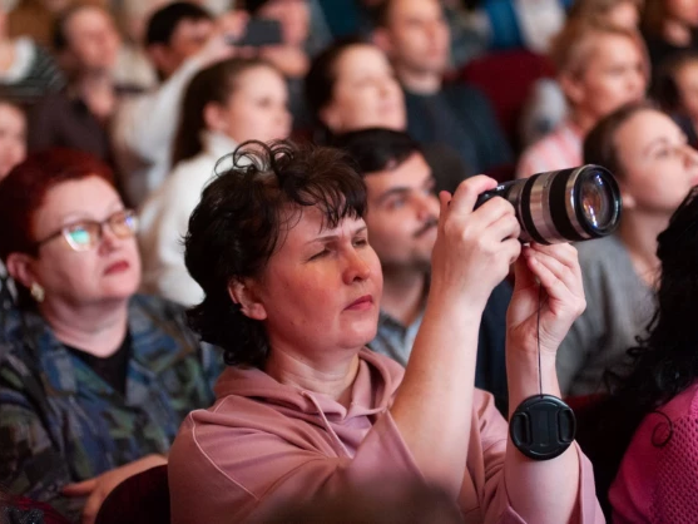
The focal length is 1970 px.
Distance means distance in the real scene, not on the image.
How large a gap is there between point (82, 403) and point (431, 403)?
1434 millimetres

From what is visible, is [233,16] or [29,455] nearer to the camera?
[29,455]

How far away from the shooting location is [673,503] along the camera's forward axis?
2427 mm

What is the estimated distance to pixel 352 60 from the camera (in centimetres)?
575

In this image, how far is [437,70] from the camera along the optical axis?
7042 mm

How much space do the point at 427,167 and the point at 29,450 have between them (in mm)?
1176

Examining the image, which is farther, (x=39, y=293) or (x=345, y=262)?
(x=39, y=293)

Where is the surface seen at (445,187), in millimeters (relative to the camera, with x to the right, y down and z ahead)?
(210, -162, 4290)

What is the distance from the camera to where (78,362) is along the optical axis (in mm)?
3490

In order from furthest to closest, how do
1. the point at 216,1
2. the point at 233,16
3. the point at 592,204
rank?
the point at 216,1 → the point at 233,16 → the point at 592,204

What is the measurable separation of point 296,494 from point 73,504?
3.87 feet

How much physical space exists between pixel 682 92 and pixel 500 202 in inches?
185

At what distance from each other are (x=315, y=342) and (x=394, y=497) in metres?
0.95

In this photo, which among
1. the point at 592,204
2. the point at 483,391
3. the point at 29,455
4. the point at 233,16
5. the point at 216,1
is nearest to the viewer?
the point at 592,204

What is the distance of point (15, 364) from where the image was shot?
3334 mm

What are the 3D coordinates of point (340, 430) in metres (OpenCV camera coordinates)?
(-0.01, 0.21, 2.40)

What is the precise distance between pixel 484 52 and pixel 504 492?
6.16m

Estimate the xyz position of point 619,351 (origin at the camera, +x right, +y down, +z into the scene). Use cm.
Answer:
(56, 18, 406)

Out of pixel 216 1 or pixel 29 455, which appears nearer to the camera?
pixel 29 455

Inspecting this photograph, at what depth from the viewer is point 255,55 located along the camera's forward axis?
5.78 metres

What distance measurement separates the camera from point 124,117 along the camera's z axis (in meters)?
6.36

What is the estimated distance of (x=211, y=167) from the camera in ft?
16.6

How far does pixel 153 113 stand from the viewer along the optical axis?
19.5 feet
